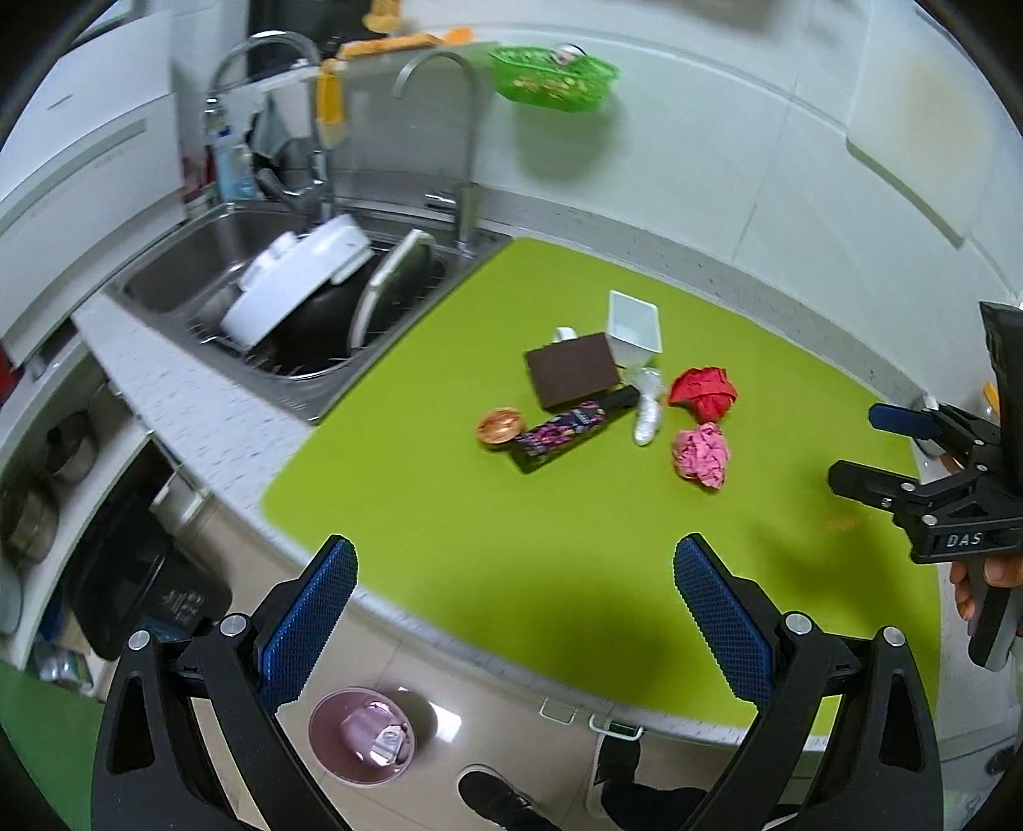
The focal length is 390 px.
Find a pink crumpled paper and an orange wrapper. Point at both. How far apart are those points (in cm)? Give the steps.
Pink crumpled paper: pixel (702, 454), depth ≈ 28.1 cm
Orange wrapper: pixel (500, 427), depth ≈ 29.2 cm
Gap across the image ≈ 15.8 cm
Depth gap = 29.2 - 28.1 = 1.1 cm
Straight-line distance = √(gap across the image² + depth gap²) = √(15.8² + 1.1²) = 15.8 cm
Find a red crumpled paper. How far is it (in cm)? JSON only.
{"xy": [704, 392], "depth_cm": 31.5}
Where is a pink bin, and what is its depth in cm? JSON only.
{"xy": [362, 736], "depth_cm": 64.3}
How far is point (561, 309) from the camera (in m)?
0.422
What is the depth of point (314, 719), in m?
0.527
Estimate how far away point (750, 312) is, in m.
0.490
